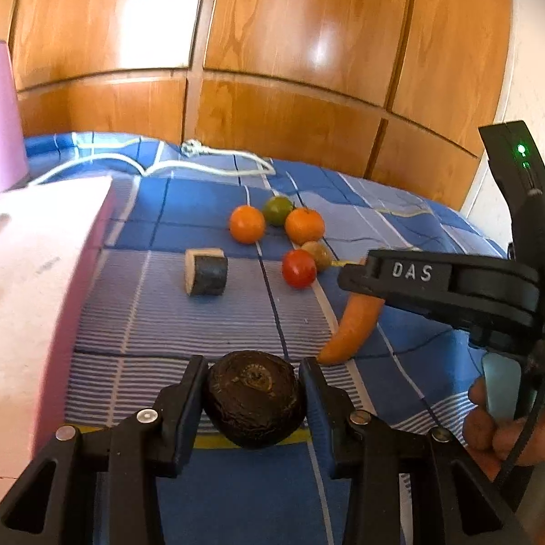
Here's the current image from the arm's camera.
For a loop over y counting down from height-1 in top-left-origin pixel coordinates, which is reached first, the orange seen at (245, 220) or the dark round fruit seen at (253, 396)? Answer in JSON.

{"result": "the dark round fruit"}

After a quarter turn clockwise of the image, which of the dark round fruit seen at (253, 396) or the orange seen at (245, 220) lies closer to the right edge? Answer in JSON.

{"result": "the orange"}

